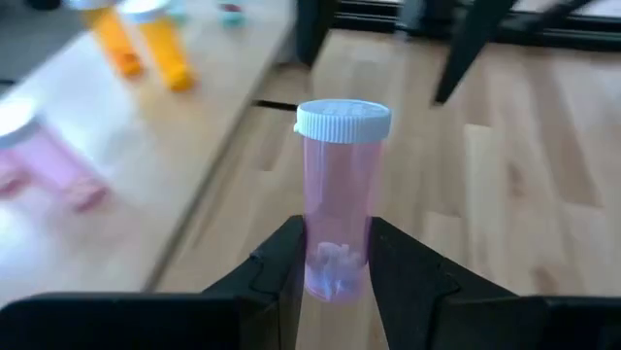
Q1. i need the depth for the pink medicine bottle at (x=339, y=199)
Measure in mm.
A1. approx. 92 millimeters

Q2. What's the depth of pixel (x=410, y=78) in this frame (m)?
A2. approx. 0.467 meters

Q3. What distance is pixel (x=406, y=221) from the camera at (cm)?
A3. approx. 32.7 centimeters

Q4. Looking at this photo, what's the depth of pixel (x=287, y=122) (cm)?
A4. approx. 42.3 centimeters

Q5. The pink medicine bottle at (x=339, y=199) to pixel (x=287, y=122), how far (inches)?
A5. approx. 13.5 inches

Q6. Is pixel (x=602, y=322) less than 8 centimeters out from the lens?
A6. yep

